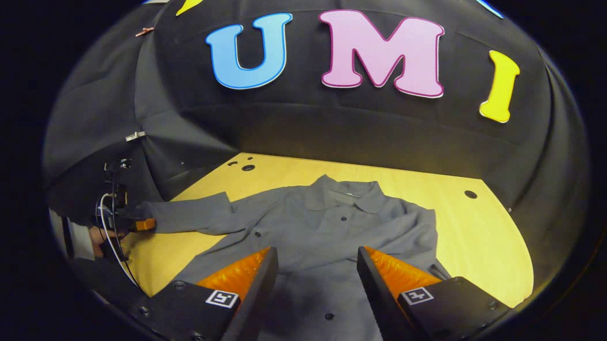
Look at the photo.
Prompt: Say the depth of the shirt at x=325, y=231. No need to be exact.
Response: I'd say 38 centimetres.

Prompt: How far away does the spot at pixel x=188, y=199 sit from the point where this was shot? No need to be exact.
Response: Close to 52 centimetres.

Prompt: Is the spot at pixel x=221, y=165 nearer to the camera than the spot at pixel x=418, y=59, or the other way round?
Response: Should be the spot at pixel x=418, y=59.

Prompt: Measure the spot at pixel x=395, y=82 to the spot at pixel x=418, y=59, straight line. No need to be exact.
Response: About 11 centimetres.

Prompt: I'd like the distance from the camera to the spot at pixel x=377, y=247. No need to be exact.
Response: Roughly 30 centimetres from the viewpoint.

Prompt: Now find how far the spot at pixel x=221, y=165 is from the shirt at x=325, y=231. No need to be exact.
Response: About 60 centimetres, straight-line.

Prompt: Estimate depth: the spot at pixel x=326, y=127. No need to be exact.
Response: Around 61 centimetres.

